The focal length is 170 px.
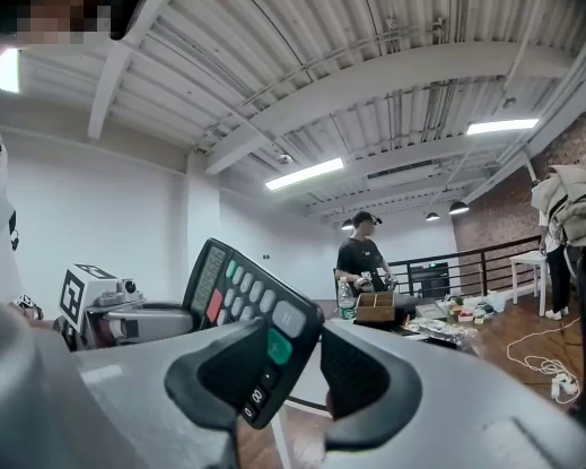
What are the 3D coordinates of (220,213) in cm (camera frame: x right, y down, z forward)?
(-125.9, -37.8, 283.4)

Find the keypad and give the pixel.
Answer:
(247,298)

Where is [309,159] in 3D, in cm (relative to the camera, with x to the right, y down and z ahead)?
(30.8, -135.6, 295.7)

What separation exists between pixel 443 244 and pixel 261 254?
5.648 m

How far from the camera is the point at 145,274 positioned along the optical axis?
1.671 metres

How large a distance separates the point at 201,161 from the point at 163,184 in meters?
0.670

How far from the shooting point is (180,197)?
216.4cm

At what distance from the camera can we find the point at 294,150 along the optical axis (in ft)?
8.639

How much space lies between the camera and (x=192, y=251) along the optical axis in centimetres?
201.7

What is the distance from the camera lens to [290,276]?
4202mm

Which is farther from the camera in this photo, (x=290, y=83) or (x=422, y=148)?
(x=422, y=148)

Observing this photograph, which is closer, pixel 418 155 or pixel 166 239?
pixel 166 239

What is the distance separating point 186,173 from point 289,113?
5.405 feet

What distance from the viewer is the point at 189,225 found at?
2030mm

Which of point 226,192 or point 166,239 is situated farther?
point 226,192

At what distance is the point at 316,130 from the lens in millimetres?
2211

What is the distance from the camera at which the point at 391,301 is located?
77.3 cm

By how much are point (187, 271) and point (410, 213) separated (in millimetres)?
6328
